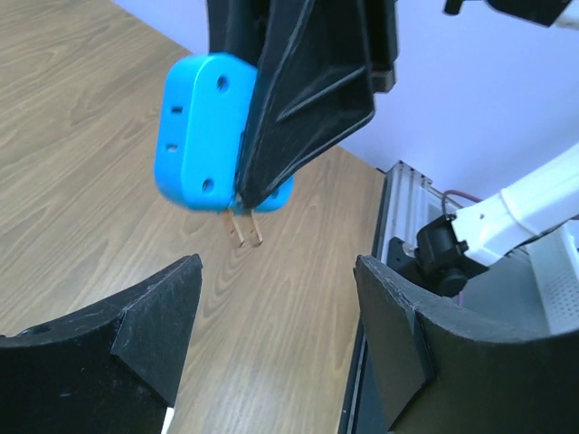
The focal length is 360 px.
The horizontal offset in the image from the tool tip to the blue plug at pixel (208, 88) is 21 mm left.
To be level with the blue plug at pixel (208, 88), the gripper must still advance 25 mm.
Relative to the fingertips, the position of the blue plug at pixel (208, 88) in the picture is higher.
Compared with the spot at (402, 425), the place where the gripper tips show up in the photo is higher.
